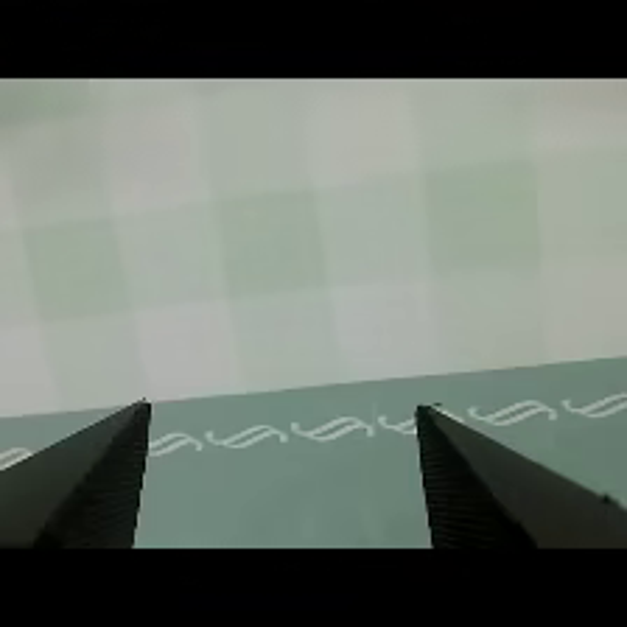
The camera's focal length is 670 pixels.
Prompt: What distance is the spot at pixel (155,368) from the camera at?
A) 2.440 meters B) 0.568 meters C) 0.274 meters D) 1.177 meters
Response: C

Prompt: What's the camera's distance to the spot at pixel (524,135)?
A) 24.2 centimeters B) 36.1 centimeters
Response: A

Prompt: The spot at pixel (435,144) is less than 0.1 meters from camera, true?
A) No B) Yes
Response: A

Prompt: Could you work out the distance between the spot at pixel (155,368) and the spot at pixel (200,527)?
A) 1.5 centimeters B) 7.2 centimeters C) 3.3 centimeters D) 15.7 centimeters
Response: B

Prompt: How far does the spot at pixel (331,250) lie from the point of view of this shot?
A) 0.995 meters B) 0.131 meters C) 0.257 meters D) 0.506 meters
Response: C

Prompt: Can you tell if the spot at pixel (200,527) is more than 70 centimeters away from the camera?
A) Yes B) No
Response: B

